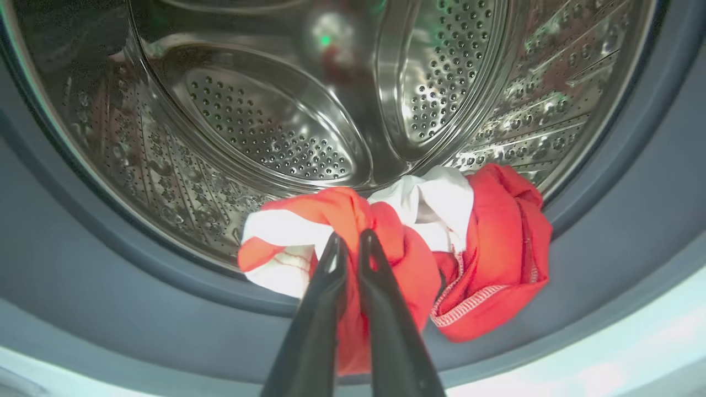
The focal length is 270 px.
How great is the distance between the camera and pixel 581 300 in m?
0.141

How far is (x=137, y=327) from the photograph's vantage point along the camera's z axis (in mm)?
134

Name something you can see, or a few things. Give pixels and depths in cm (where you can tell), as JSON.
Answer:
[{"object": "perforated steel drum", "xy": [276, 127]}, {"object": "grey gasket", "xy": [84, 268], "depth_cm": 12.3}, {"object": "clothes", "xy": [485, 242]}]

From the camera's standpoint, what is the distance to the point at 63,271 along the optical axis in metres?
0.112

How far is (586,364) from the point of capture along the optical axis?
15.5 centimetres

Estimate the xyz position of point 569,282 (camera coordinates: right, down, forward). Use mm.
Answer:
(125, 52, 150)

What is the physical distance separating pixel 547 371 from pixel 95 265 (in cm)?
26.2

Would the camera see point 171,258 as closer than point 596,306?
No

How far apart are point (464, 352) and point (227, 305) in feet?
0.539

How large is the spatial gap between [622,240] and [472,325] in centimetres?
8.9

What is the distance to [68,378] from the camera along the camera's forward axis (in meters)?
0.101

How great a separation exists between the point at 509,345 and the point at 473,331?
0.028m

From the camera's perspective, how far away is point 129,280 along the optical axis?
0.144 metres

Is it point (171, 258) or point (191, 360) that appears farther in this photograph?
point (171, 258)

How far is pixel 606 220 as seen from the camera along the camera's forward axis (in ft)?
0.466

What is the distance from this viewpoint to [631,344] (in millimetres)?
143

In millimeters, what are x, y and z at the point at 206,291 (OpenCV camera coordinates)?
(-102, 70, 185)
